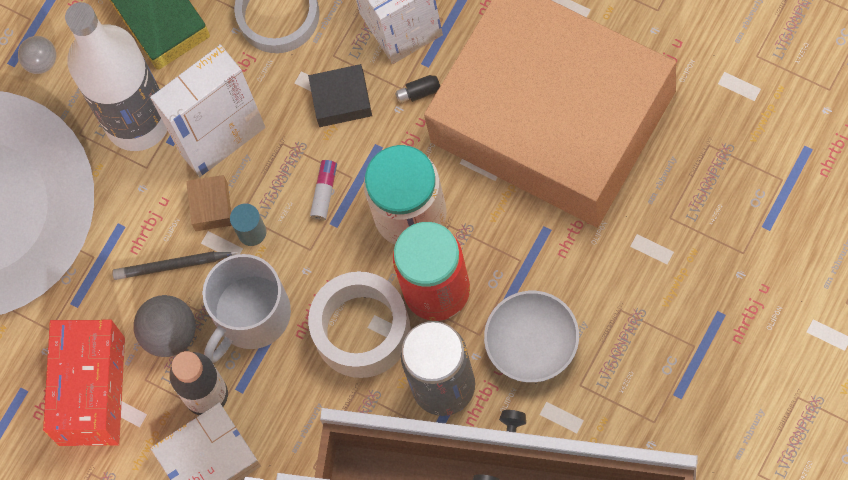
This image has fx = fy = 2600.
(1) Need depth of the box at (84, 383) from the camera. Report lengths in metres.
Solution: 2.73
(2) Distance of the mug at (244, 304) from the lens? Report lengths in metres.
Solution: 2.82
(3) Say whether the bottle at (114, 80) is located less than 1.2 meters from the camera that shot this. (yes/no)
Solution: No.
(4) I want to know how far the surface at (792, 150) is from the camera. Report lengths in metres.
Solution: 2.82
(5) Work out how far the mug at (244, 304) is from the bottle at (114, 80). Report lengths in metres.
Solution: 0.29
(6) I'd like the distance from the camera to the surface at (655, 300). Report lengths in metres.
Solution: 2.78
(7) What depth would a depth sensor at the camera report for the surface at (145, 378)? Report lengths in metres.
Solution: 2.81
